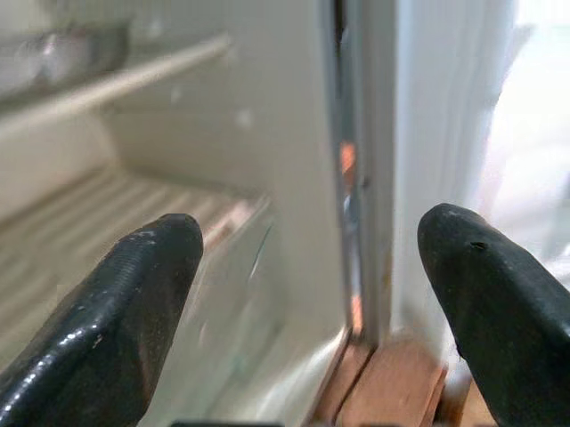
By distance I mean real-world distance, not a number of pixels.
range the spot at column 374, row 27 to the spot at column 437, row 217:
235 millimeters
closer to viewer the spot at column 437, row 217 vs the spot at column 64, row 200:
the spot at column 437, row 217
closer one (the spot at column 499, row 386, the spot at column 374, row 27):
the spot at column 499, row 386
